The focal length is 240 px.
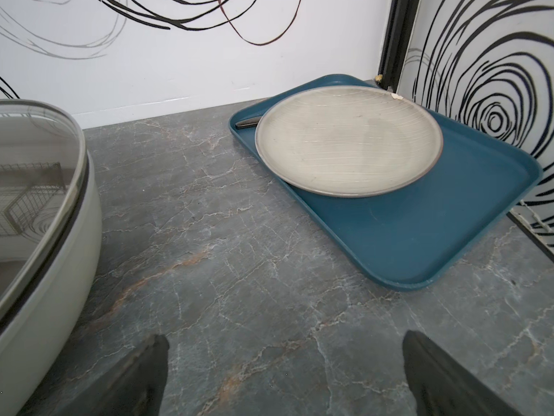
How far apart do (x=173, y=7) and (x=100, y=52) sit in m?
0.13

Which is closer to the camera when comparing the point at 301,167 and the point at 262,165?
the point at 301,167

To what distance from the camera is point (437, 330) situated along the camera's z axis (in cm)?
16.2

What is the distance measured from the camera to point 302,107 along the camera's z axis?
33.0cm

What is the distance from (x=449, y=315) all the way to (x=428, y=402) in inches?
4.32

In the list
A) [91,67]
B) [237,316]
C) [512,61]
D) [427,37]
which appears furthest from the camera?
[91,67]

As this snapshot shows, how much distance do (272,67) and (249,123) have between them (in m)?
0.14

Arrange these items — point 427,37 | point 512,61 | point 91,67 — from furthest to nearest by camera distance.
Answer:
1. point 91,67
2. point 427,37
3. point 512,61

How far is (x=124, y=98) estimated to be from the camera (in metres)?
0.42

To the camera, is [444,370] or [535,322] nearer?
[444,370]

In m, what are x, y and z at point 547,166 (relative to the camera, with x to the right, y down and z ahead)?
(0.265, -0.038, 0.227)

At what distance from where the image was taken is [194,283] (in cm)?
20.6

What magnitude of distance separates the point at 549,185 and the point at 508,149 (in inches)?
1.84

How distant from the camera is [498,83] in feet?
0.85

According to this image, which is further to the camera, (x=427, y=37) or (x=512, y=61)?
(x=427, y=37)

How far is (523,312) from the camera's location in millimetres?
162

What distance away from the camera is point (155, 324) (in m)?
0.19

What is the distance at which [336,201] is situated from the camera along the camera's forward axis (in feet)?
0.78

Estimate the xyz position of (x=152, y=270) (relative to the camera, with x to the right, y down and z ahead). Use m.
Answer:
(-0.108, 0.051, 0.218)

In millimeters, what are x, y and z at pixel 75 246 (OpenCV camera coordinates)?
(-109, 19, 136)

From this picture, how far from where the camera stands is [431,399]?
8.1 centimetres

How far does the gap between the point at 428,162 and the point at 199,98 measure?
372 mm

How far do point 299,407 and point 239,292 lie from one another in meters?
0.08
